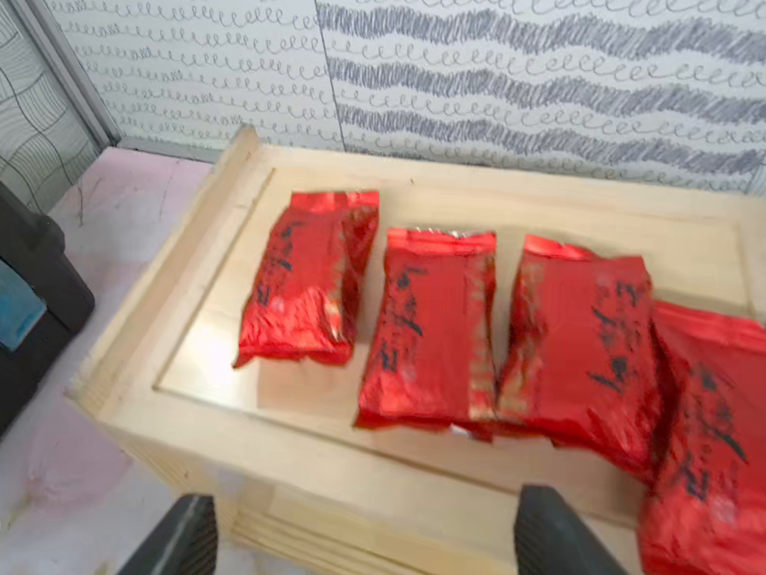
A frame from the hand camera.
* **width of the red bag at (426,380):** 4.6 centimeters
* **the red bag at (426,380) real-world length:** 8.7 centimeters
* **depth to the red bag at (426,380):** 20.5 centimeters
